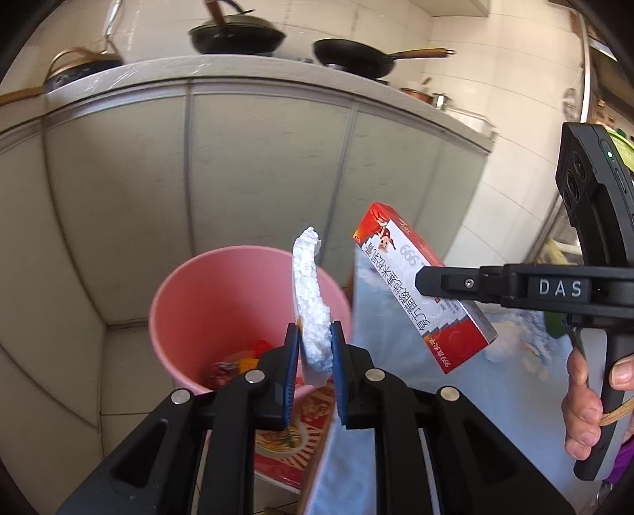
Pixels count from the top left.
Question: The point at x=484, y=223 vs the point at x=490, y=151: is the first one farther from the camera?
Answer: Yes

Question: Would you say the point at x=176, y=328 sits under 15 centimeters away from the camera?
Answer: No

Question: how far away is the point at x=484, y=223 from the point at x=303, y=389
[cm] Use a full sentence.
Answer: As the crow flies, the point at x=303, y=389 to the point at x=484, y=223 is 114.6 centimeters.

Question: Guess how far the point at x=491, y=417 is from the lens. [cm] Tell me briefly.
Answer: The depth at the point at x=491, y=417 is 18.6 centimeters.

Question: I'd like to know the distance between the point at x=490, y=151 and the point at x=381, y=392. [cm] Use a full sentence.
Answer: The 3D distance between the point at x=490, y=151 and the point at x=381, y=392 comes to 121.0 centimeters.

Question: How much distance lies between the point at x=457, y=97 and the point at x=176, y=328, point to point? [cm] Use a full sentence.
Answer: As the crow flies, the point at x=457, y=97 to the point at x=176, y=328 is 143.4 centimeters.

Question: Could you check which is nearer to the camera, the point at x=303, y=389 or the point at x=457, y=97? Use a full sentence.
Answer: Of the two, the point at x=303, y=389 and the point at x=457, y=97, the one nearest the camera is the point at x=303, y=389.

